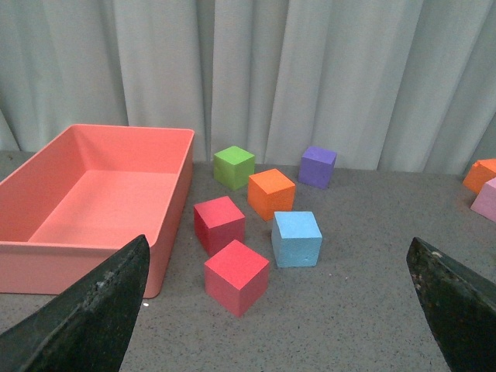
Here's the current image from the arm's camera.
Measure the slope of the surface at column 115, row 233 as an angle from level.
Approximately 0 deg
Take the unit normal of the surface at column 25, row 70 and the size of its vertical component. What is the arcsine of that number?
Approximately 2 deg
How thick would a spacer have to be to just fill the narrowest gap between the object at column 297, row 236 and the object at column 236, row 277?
Approximately 0.046m
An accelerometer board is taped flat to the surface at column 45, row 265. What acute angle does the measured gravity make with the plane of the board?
Approximately 6 deg
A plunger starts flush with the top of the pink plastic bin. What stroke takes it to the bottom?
Approximately 0.098m
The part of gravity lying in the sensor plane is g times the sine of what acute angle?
Approximately 58 deg
